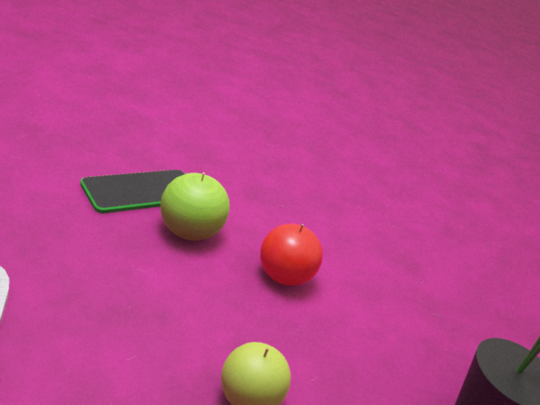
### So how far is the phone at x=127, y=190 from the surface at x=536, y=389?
49.8 cm

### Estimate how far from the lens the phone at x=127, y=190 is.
72.2 cm

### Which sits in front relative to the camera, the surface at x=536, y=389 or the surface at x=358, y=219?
The surface at x=536, y=389

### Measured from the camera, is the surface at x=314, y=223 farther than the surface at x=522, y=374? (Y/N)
Y

